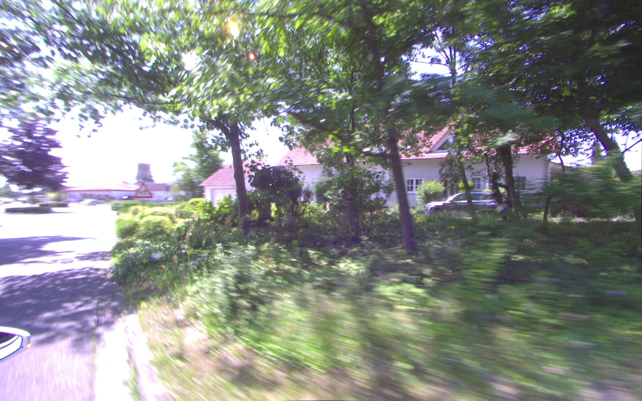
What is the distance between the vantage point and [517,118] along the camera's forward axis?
3.92 meters

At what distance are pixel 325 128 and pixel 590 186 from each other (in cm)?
393

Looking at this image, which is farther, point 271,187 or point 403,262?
point 271,187

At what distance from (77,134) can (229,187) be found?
19722 millimetres

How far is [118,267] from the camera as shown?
22.4 ft

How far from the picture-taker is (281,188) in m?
8.79

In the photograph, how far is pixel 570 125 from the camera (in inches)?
367

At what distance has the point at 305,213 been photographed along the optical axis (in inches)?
562

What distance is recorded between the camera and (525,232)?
3.85m

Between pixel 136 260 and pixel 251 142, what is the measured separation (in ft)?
24.2

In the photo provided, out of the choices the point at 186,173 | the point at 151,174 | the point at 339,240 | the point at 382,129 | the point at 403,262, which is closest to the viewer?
the point at 403,262

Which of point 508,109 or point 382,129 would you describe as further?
point 382,129

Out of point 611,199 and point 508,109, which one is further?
point 611,199

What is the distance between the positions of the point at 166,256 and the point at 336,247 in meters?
3.98

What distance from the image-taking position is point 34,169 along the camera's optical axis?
111 feet

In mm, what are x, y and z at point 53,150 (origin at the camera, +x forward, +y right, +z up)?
(36821, -30043, 6086)

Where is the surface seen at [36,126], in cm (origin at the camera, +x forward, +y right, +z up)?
(3494, -3036, 818)

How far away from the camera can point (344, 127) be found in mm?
5734

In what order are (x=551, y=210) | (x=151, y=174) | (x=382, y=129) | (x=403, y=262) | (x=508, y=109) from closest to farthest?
(x=508, y=109)
(x=551, y=210)
(x=403, y=262)
(x=382, y=129)
(x=151, y=174)

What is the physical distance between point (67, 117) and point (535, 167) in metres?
26.2

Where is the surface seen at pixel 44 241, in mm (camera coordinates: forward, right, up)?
(11523, -9703, -1167)

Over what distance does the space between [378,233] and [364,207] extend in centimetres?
221

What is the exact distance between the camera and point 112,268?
21.3ft
